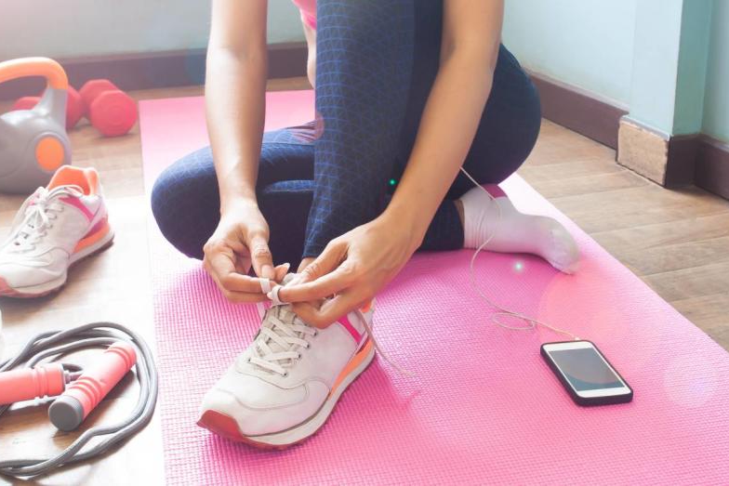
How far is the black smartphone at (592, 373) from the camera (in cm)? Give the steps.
Edges: (541, 345), (632, 399)
Real span parallel to the image plane ≈ 13.4 cm
Span in the image = sqrt((632 - 541)^2 + (399 - 345)^2) = 106 px
Focal length ≈ 800 px
Depth = focal length * real span / span in the image = 800 * 13.4 / 106 = 101.1 cm
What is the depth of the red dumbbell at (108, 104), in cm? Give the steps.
Edges: (83, 107), (137, 107)
Real span parallel to the image plane ≈ 15.6 cm
Span in the image = 137 - 83 = 54 px
Depth = focal length * real span / span in the image = 800 * 15.6 / 54 = 231.1 cm
